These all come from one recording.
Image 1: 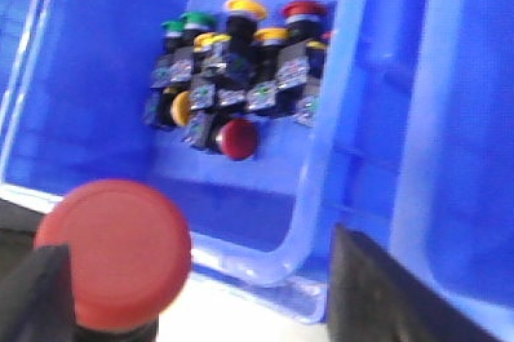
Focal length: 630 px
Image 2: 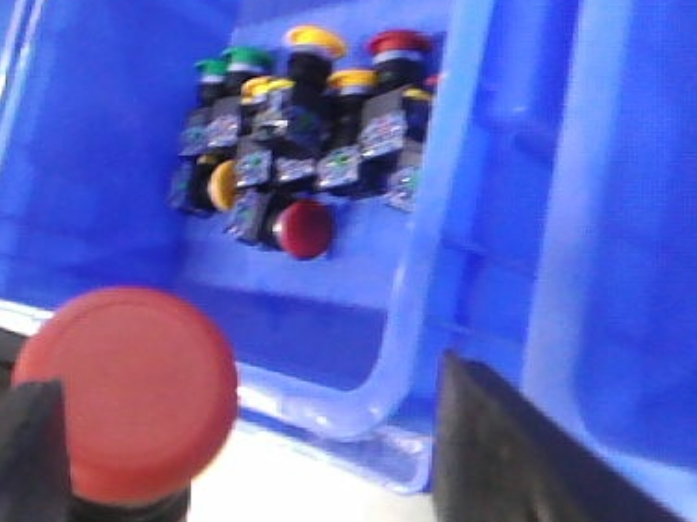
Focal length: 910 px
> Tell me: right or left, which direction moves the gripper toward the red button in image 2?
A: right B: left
B
